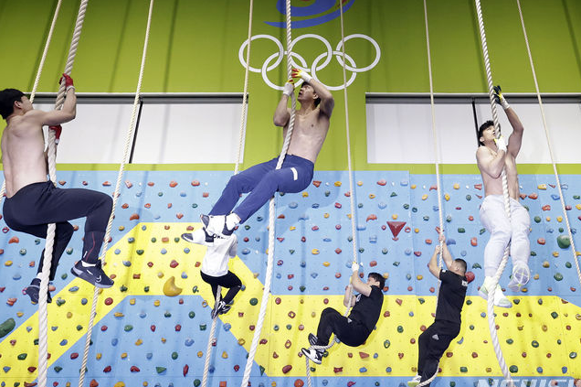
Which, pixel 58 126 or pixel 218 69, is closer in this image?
pixel 58 126

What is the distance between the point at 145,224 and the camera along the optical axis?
3.98 meters

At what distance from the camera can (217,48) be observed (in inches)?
182

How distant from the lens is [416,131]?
4.37m

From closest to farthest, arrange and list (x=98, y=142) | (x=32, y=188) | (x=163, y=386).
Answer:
(x=32, y=188) → (x=163, y=386) → (x=98, y=142)

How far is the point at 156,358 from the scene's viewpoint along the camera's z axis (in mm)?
3616

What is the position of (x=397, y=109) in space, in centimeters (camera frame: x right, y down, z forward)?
(92, -72, 445)

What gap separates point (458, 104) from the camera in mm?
4469

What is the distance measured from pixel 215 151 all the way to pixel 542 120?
2789 mm

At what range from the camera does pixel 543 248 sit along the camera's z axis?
390 cm

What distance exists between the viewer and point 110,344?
3639mm

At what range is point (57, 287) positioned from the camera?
380 cm

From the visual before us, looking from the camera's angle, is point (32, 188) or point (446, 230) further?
point (446, 230)

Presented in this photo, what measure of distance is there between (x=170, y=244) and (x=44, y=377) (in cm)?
204

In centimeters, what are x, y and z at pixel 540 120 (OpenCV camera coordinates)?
(212, -62, 442)

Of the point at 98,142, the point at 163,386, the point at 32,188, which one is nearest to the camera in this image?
the point at 32,188

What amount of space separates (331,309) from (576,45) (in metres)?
3.31

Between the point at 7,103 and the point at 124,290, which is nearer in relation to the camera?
the point at 7,103

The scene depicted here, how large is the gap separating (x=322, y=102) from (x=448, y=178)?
5.11 ft

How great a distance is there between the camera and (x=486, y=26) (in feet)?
15.4

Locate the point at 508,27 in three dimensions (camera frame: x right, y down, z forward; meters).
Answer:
(1.96, -1.49, 4.70)

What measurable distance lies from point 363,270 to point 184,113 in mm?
2029

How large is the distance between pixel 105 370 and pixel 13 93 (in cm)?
203
